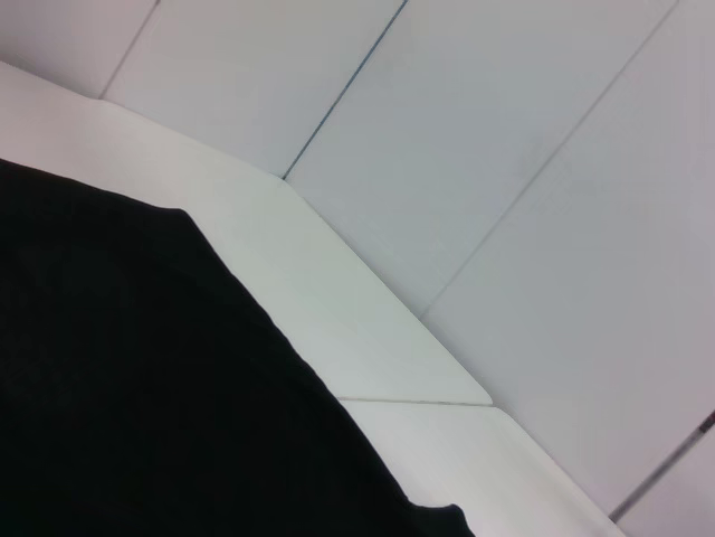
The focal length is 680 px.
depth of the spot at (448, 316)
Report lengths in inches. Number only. 40.6
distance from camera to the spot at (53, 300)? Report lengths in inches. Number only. 18.9
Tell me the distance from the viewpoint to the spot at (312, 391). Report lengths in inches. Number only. 23.7
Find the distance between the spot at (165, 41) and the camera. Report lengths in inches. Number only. 36.3
